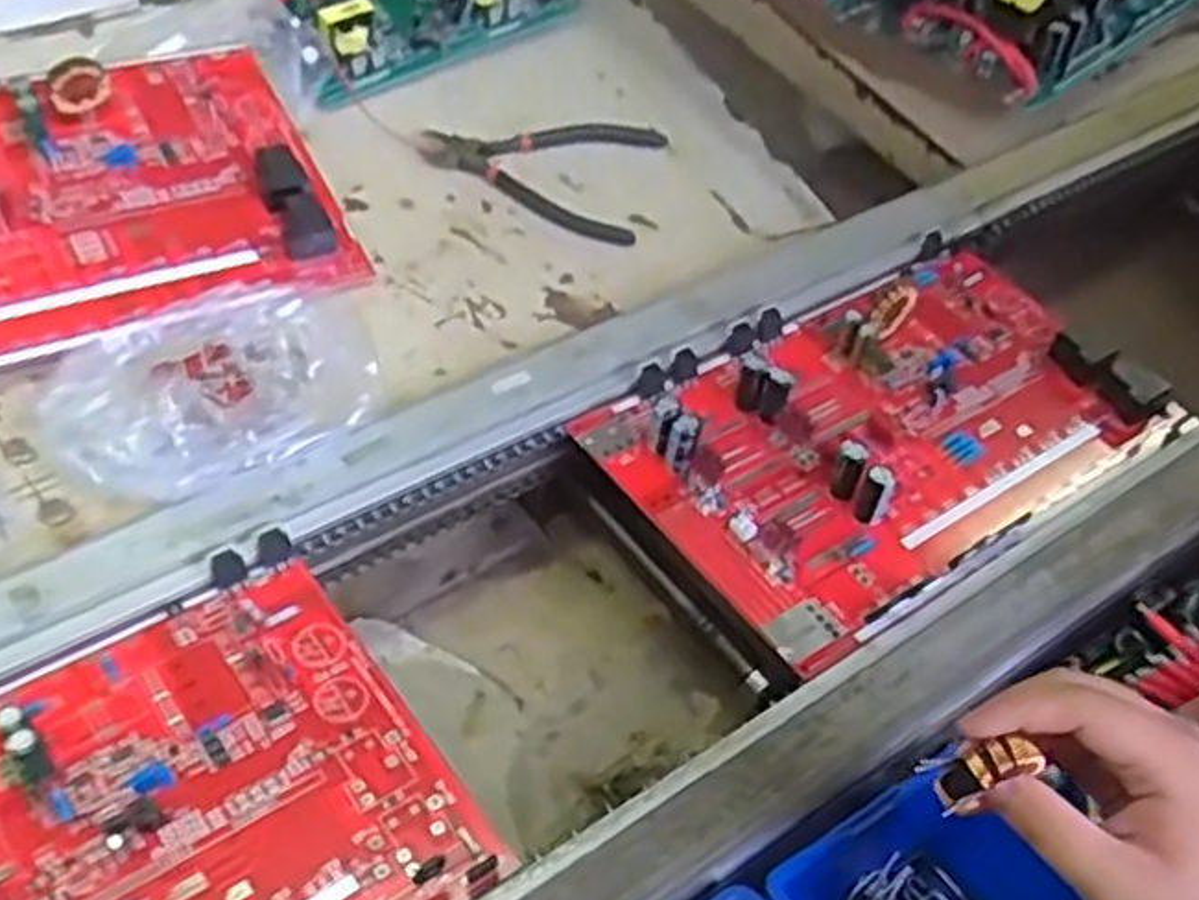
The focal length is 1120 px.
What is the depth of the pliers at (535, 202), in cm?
73.8
